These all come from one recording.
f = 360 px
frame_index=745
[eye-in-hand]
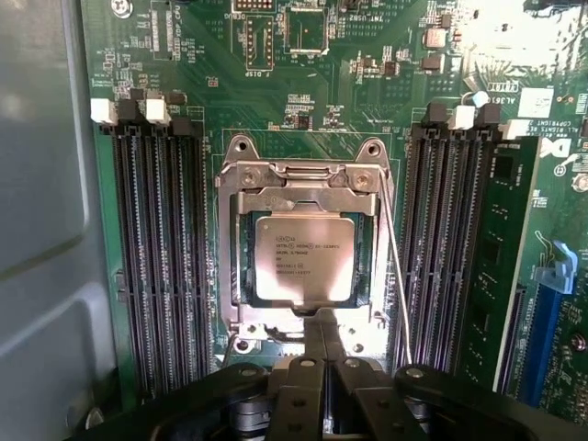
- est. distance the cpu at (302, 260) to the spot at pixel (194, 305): 57 mm
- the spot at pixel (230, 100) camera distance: 150 mm
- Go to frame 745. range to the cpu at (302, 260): 158 mm
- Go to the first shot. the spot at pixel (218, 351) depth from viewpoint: 177 mm
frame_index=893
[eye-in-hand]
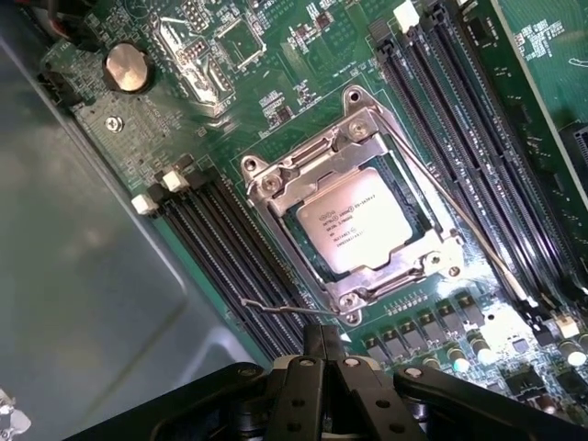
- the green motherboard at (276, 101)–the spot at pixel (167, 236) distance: 89 mm
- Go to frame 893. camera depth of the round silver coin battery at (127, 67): 162 mm
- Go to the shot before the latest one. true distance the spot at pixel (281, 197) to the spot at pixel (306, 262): 31 mm
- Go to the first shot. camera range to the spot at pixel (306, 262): 158 mm
